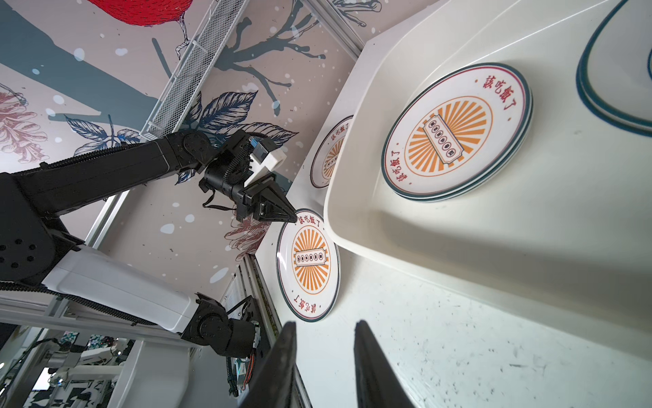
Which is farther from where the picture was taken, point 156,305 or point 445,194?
point 156,305

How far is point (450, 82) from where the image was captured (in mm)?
318

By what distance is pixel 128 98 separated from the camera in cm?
55.1

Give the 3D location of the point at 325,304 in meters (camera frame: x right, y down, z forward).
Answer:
(0.000, 0.153, 0.361)

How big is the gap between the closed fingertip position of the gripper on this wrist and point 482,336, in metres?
0.19

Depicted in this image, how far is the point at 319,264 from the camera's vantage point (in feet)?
1.28

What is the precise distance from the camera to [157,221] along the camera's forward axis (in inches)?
24.93

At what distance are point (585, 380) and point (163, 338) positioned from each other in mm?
879

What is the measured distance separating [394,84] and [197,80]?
0.48 meters

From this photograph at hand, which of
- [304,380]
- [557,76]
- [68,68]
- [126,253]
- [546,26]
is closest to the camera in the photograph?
[557,76]

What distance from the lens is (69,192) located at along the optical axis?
326 mm

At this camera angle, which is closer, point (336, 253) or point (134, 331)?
point (336, 253)

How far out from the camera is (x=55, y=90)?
496 millimetres

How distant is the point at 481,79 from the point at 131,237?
2.697 ft

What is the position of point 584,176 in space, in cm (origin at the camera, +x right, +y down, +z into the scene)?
(21.7, -1.8, 19.1)

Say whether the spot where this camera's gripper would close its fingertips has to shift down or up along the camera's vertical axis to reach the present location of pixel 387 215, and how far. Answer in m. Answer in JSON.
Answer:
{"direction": "up", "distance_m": 0.030}

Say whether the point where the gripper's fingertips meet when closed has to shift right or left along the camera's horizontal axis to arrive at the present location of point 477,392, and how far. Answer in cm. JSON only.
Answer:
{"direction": "right", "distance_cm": 12.9}

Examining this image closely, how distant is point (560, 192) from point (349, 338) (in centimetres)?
27.4

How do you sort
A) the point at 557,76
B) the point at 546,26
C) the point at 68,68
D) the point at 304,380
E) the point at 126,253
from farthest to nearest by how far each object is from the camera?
1. the point at 126,253
2. the point at 68,68
3. the point at 304,380
4. the point at 546,26
5. the point at 557,76

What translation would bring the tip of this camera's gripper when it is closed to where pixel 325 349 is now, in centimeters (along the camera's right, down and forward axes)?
(0.1, 15.4, 24.1)

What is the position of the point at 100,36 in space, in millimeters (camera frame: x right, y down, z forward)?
(-498, -340, 507)

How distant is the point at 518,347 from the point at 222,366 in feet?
1.96

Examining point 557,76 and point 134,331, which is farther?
point 134,331

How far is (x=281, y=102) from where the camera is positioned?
0.70 m

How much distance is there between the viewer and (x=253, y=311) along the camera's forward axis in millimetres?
531

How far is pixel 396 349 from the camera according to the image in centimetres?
25.7

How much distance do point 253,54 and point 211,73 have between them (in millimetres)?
126
